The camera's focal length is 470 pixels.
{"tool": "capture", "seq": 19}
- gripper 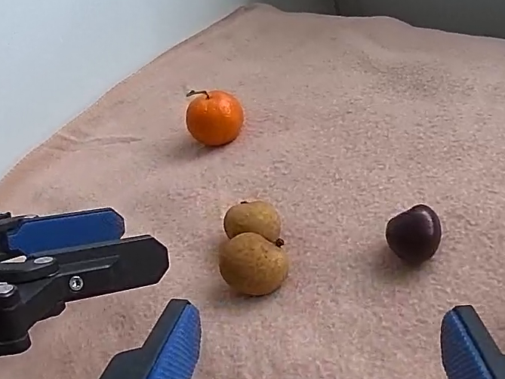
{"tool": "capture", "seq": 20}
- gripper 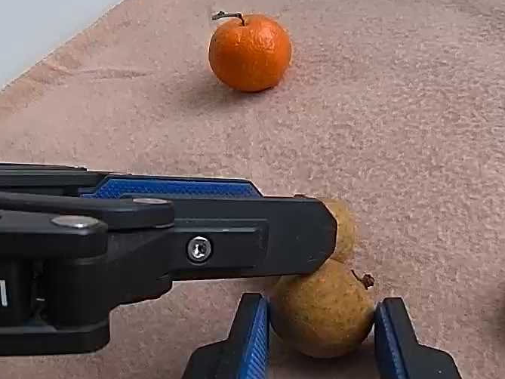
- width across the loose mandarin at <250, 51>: 37 millimeters.
